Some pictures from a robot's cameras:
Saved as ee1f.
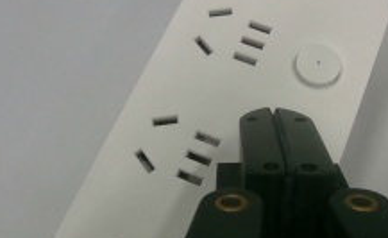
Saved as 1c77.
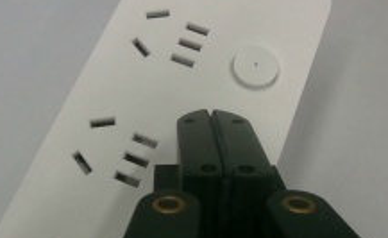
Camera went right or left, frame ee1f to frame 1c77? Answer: right
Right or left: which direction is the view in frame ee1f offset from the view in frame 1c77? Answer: left
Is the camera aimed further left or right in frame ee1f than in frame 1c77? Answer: left
